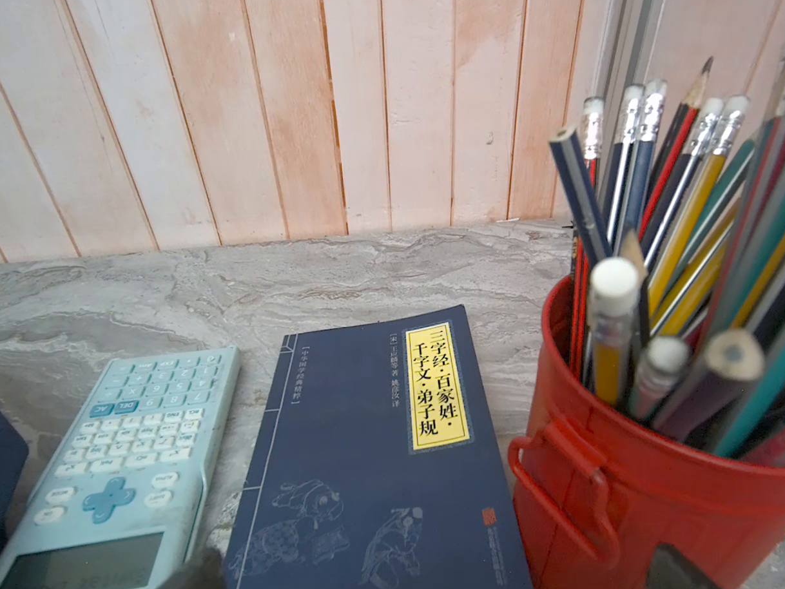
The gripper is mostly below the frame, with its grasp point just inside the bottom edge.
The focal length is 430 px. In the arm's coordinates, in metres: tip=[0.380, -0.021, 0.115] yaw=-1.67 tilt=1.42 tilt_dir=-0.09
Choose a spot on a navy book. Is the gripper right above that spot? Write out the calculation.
Navy book: at (379, 481)
Where the gripper would land: below the image
Offset right in the image ≈ -0.028 m
Offset up in the image ≈ 0.088 m
Image right, in the arm's axes = (cos(yaw), sin(yaw)) = (cos(-1.67), sin(-1.67)) = (-0.099, -0.995)
Image up, in the arm's axes = (-sin(yaw), cos(yaw)) = (0.995, -0.099)
Move = offset right × image right + offset up × image up = -0.028 × (-0.099, -0.995) + 0.088 × (0.995, -0.099) = (0.090, 0.019) m
New position = tip + move = (0.380, -0.021) + (0.090, 0.019) = (0.470, -0.002) m
Length of the move = √(0.090² + 0.019²) = 0.092 m
Lined up (within 0.02 m)? 0.092 ≥ 0.02, so no
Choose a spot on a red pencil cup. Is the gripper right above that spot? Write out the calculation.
Red pencil cup: at (648, 514)
Where the gripper would land: below the image
Offset right in the image ≈ 0.059 m
Offset up in the image ≈ 0.019 m
Image right, in the arm's axes = (cos(yaw), sin(yaw)) = (cos(-1.67), sin(-1.67)) = (-0.099, -0.995)
Image up, in the arm's axes = (-sin(yaw), cos(yaw)) = (0.995, -0.099)
Move = offset right × image right + offset up × image up = 0.059 × (-0.099, -0.995) + 0.019 × (0.995, -0.099) = (0.013, -0.061) m
New position = tip + move = (0.380, -0.021) + (0.013, -0.061) = (0.393, -0.082) m
Length of the move = √(0.013² + (-0.061)²) = 0.062 m
Lined up (within 0.02 m)? 0.062 ≥ 0.02, so no
